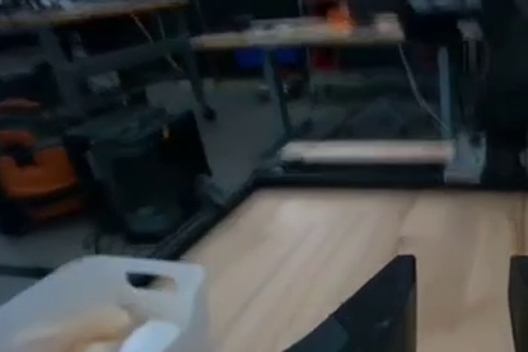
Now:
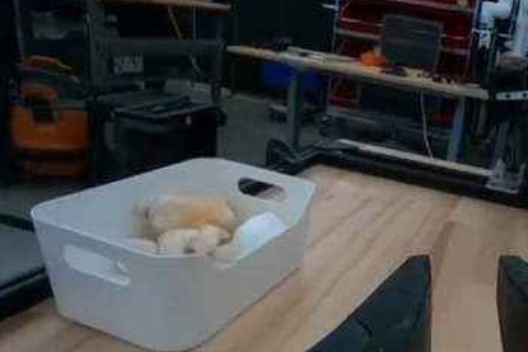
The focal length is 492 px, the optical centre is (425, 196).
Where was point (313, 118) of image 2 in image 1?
[303, 89]
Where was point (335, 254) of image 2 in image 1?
[260, 327]
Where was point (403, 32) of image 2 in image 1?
out of view
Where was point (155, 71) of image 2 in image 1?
[131, 82]
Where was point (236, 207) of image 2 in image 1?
[131, 308]
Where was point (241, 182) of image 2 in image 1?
[131, 272]
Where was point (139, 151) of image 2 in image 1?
[128, 175]
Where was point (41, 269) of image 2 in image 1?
out of view
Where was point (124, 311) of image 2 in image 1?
out of view
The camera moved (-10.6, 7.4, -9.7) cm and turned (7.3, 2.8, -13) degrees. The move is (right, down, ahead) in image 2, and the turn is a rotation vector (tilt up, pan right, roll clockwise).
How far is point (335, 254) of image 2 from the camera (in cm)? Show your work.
Same point in image 1: (260, 327)
Lens distortion: small
Without the rotation = (260, 327) rotated by (-7.3, -2.8, 13) degrees = (192, 353)
Parallax in x = 192 - 335 = -143 px
Pixels from centre = 192 - 425 = -233 px
Depth = (focal length * move right - pixels from centre * move ahead) / parallax = (492 * (-10.6) - (-233) * (-9.7)) / (-143) = (-5215.2 - 2260.1) / (-143) = -7475.3 / (-143) = 52.3 cm
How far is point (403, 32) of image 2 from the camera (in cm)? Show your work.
Same point in image 1: out of view, so can't triangulate
Estimated depth: about 338.9 cm
